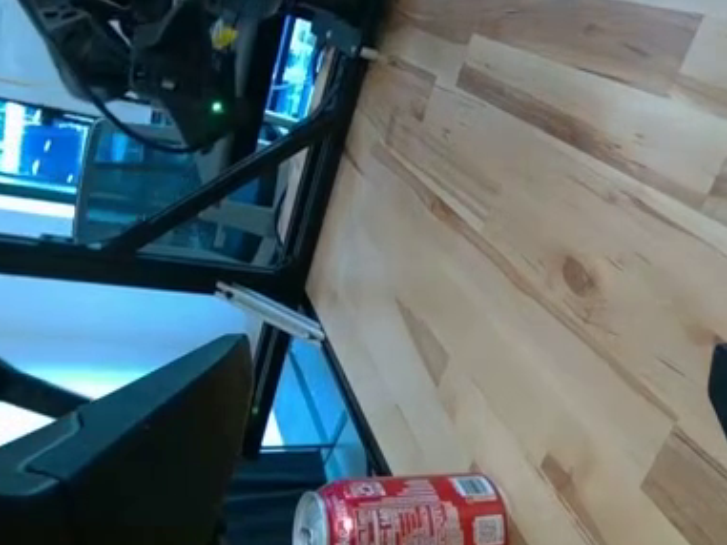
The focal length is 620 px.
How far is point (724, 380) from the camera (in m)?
0.104
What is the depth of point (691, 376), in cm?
28.9
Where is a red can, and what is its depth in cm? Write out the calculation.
Location: (397, 536)
Edge pixels: (293, 542), (507, 533)
Apparent span = sqrt((507 - 293)**2 + (542 - 533)**2) = 214 px
True span ~ 13.0 cm
Depth = focal length * true span / apparent span = 620 * 13.0 / 214 = 37.7 cm
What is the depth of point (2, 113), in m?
2.787
